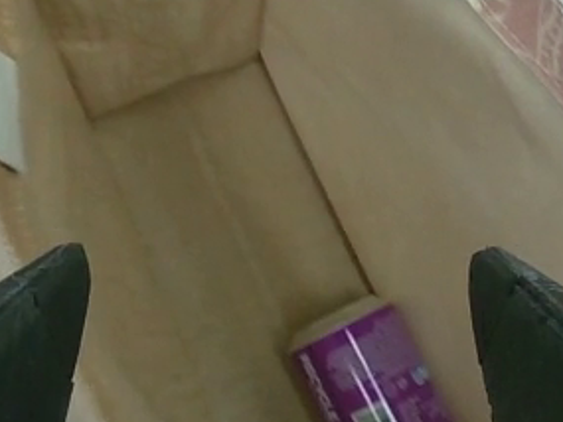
Ranking point (494, 184) and point (291, 52) by depth, the farther comes out as point (291, 52).
Ranking point (40, 286) and point (251, 259) by depth, the farther comes out as point (251, 259).
Ranking point (72, 211) and point (245, 103) by depth, the farther comes out as point (245, 103).
From the lens, point (64, 332) is about 5.3in away.
The real-world distance between point (64, 332) and point (291, 52) is approximately 12.7in.
